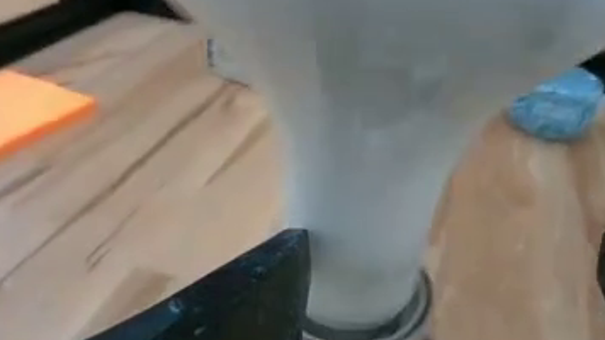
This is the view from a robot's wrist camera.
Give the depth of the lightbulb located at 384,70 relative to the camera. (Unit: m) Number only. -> 0.079
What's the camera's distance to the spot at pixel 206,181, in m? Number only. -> 0.304
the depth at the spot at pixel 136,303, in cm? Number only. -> 23.2
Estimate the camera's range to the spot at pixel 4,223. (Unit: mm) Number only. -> 271
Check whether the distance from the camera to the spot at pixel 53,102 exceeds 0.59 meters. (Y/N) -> N.
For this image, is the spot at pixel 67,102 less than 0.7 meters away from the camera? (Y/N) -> Y.
